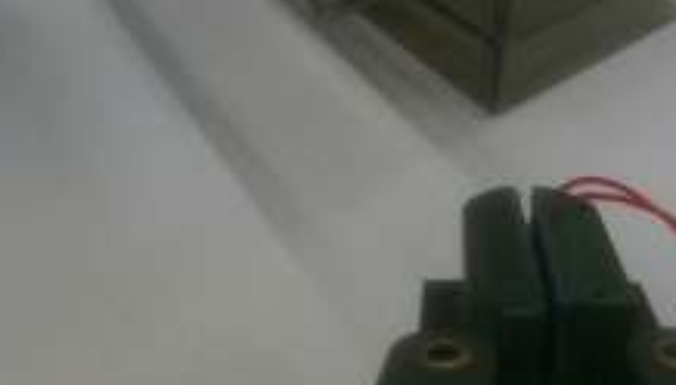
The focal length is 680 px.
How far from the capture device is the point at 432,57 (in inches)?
11.45

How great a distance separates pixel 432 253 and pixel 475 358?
163 mm

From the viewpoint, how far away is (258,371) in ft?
0.680

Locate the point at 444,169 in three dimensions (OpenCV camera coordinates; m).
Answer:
(0.042, -0.009, 0.257)

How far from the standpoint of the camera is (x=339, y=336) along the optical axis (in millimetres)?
212

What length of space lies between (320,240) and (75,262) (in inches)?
3.13

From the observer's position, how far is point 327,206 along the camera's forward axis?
249mm

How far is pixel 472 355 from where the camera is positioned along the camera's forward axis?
0.226 ft

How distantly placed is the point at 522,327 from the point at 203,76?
0.824 feet

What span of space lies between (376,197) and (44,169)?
12.3 cm

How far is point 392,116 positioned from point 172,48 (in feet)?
0.353

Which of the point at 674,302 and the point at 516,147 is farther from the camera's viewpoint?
the point at 516,147

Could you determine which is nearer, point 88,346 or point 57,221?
point 88,346

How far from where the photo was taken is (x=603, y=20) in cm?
27.3

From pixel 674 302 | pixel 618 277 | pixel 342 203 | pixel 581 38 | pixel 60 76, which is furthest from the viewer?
pixel 60 76

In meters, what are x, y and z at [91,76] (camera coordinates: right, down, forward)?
(-0.101, -0.049, 0.308)

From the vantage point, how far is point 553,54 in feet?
0.877

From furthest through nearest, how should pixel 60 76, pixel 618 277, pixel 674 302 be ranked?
1. pixel 60 76
2. pixel 674 302
3. pixel 618 277

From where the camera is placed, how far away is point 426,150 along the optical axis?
265 mm

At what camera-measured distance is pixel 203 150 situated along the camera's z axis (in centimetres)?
27.3

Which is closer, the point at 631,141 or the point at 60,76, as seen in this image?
the point at 631,141

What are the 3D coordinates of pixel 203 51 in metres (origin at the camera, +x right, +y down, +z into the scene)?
(-0.058, -0.063, 0.316)
